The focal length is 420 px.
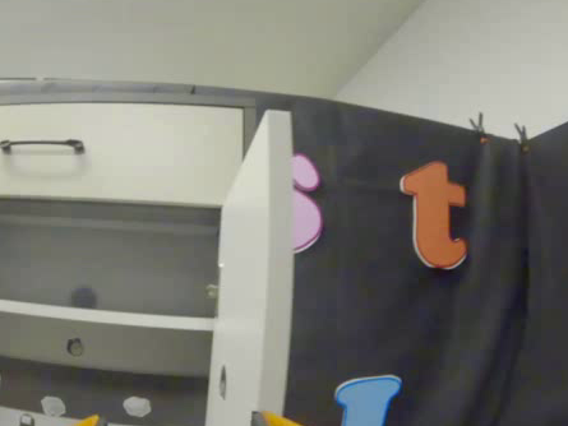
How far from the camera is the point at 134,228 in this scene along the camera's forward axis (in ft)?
2.274

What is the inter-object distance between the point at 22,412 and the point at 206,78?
2626mm

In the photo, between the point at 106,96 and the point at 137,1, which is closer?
the point at 106,96

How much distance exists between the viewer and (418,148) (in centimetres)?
97.1

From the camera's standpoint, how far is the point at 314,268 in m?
0.806

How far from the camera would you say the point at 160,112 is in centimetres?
50.6

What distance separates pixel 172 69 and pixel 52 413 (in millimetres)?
2525

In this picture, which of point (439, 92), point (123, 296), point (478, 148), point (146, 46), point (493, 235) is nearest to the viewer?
point (123, 296)

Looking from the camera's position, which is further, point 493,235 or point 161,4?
point 161,4

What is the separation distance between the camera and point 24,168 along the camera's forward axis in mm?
434

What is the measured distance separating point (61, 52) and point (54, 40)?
136 mm

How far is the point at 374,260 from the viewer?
838 millimetres

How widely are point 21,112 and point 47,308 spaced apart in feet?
1.003

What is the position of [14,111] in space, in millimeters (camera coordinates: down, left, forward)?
(-170, 357, 461)

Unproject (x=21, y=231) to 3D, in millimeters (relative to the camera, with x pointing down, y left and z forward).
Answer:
(33, 496, 665)

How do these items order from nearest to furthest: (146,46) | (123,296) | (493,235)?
(123,296)
(493,235)
(146,46)

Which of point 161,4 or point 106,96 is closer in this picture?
point 106,96

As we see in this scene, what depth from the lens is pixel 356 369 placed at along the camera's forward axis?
76.9cm

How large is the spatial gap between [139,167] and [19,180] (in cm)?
15.4

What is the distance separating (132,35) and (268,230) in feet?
8.030

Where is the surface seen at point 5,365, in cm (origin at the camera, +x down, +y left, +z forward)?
(32.7, 50.9, 59.1)

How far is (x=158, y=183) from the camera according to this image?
46.6cm

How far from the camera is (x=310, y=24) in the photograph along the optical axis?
228.0cm
